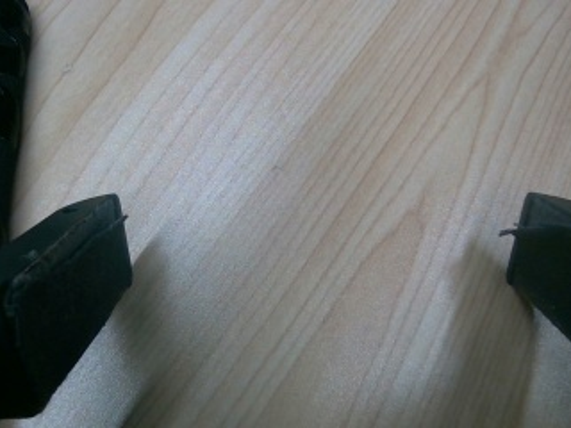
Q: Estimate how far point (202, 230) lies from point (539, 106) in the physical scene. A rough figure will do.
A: The distance separating point (539, 106) and point (202, 230) is roughly 105 mm.
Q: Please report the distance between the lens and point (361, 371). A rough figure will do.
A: The distance from the camera to point (361, 371) is 87 mm.
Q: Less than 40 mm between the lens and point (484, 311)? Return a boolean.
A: False
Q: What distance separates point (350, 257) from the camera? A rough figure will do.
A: In this image, the depth of point (350, 257) is roughly 97 mm.
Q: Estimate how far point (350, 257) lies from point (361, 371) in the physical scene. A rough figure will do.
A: The real-world distance between point (361, 371) and point (350, 257) is approximately 27 mm.
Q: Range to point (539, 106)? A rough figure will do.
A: Point (539, 106) sits 114 mm from the camera.
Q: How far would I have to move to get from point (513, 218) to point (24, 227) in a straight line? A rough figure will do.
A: The distance from point (513, 218) to point (24, 227) is 127 mm.
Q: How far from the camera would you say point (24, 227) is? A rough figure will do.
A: The z-distance from the camera to point (24, 227) is 100 mm.
